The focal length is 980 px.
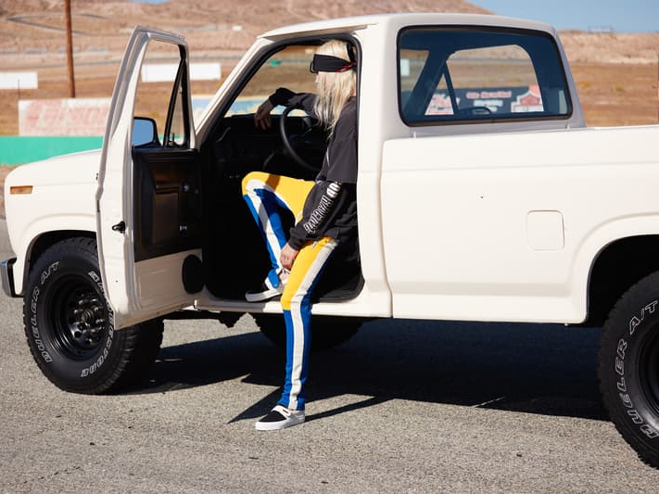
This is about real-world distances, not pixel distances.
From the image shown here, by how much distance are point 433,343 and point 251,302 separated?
198 cm

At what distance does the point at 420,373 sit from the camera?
19.9 ft

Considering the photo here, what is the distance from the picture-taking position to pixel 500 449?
4.56 meters

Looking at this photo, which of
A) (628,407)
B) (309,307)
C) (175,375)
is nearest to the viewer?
(628,407)

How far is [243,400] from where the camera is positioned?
5.49 m

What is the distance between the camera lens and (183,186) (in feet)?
17.3

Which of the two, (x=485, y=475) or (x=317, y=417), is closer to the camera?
(x=485, y=475)

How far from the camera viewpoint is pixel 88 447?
472cm

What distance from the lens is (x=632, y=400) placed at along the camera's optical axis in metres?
4.21

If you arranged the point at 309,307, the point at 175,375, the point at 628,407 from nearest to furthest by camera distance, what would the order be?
the point at 628,407 < the point at 309,307 < the point at 175,375

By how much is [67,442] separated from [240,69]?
2.13 metres

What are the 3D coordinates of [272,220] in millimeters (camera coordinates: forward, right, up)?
(5279, -310, 145)

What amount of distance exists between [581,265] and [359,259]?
122 cm

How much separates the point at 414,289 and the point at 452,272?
0.24 metres

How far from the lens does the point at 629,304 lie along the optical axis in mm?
4200

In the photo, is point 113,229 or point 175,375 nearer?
point 113,229

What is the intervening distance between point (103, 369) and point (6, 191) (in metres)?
1.29

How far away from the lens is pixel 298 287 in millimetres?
4934

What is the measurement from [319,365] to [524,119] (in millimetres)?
2095

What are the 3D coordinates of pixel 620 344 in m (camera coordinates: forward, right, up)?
(4.23, 1.26, -0.42)

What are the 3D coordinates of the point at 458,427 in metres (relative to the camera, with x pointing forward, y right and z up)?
(4.91, 0.65, -0.91)

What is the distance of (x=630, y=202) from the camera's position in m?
4.03
